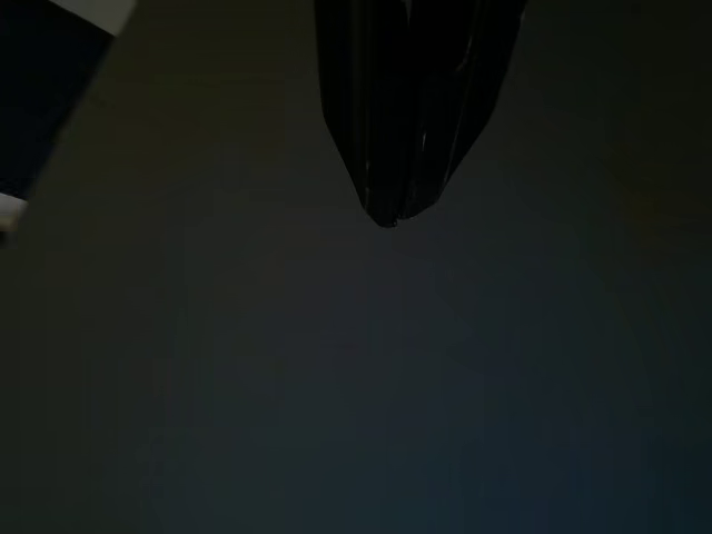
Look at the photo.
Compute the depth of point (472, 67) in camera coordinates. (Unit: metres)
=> From the viewpoint of this photo, point (472, 67) is 0.069 m away.
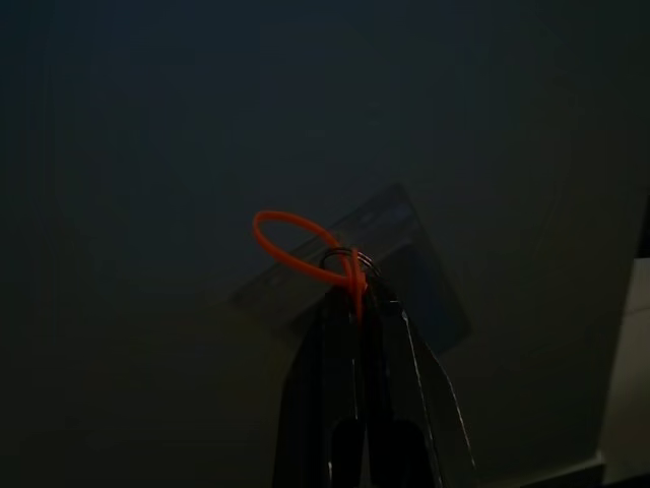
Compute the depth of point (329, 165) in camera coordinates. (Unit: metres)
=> From the viewpoint of this photo, point (329, 165) is 0.282 m away.
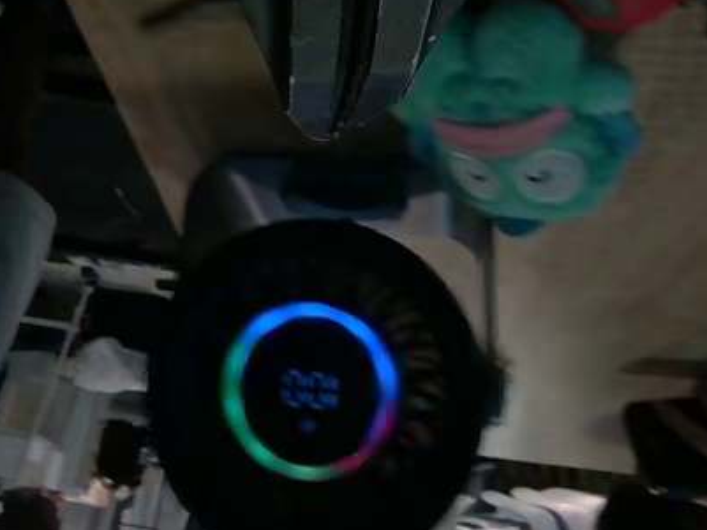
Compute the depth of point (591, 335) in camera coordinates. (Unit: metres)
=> From the viewpoint of this photo, point (591, 335) is 0.542 m away.
